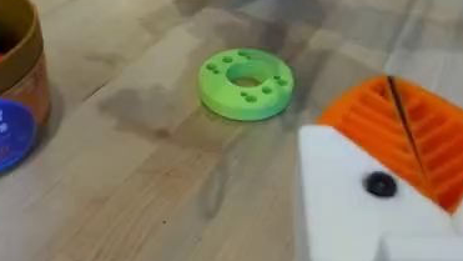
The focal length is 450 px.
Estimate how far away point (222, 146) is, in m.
0.377
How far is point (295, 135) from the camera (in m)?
0.395
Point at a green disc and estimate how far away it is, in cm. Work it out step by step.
Pixel: (245, 76)
Edge pixels: (199, 84), (293, 84)
Span in the image = 293 - 199 = 94 px
Actual span ≈ 8.6 cm
Depth = focal length · actual span / span in the image = 450 · 8.6 / 94 = 41.2 cm
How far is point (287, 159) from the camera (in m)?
0.372
